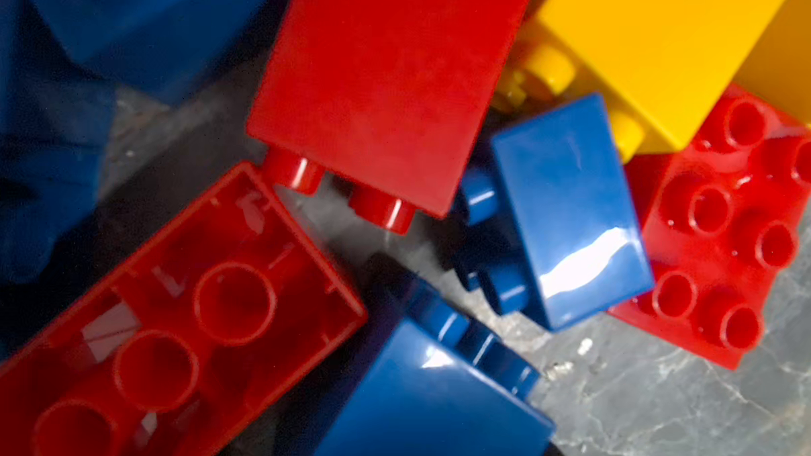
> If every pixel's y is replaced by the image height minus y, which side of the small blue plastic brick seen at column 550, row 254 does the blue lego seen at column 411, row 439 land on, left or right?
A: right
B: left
B
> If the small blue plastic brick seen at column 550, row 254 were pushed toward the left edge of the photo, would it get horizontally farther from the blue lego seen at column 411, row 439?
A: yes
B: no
B
